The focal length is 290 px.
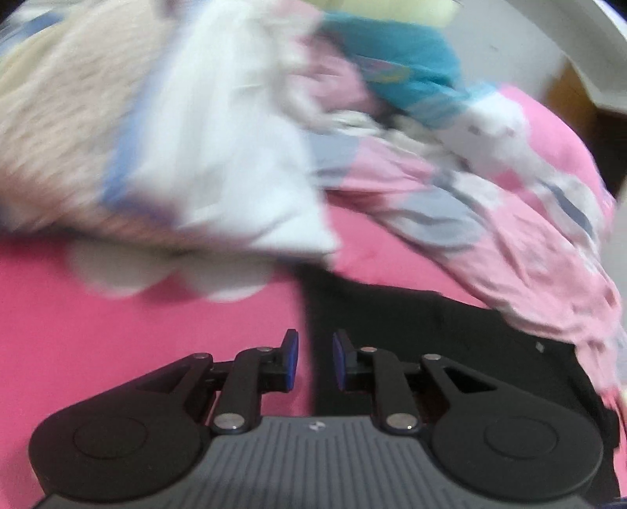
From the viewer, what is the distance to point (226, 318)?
202 millimetres

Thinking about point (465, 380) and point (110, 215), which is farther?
point (110, 215)

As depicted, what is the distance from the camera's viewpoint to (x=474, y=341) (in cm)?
29.9

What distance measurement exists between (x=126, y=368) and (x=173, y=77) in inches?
6.75

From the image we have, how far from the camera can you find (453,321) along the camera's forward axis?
312mm

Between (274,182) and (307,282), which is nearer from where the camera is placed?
(274,182)

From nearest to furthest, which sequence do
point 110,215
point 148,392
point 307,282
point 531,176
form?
point 148,392 → point 110,215 → point 307,282 → point 531,176

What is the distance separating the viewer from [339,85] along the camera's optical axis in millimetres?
550

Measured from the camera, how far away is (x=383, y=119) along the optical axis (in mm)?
640

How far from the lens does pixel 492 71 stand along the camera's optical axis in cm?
164.8

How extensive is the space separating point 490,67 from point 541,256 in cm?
221.4

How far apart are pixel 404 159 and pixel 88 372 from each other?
58.3 centimetres

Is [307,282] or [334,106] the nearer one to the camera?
[307,282]

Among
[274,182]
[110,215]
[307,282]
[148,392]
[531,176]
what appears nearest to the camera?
[148,392]

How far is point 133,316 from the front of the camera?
0.163 m

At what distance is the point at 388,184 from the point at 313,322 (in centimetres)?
30.2

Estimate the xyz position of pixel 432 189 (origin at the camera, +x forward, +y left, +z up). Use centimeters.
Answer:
(47.6, -20.7, 13.8)

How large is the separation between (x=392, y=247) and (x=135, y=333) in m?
0.344

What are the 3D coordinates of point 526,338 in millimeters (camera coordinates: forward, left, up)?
(364, -333, -112)

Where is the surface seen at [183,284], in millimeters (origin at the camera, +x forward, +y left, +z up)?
(205, 99, -12)

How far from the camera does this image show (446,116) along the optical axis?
54.3 centimetres

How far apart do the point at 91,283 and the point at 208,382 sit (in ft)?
0.488

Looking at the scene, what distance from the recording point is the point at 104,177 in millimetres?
121
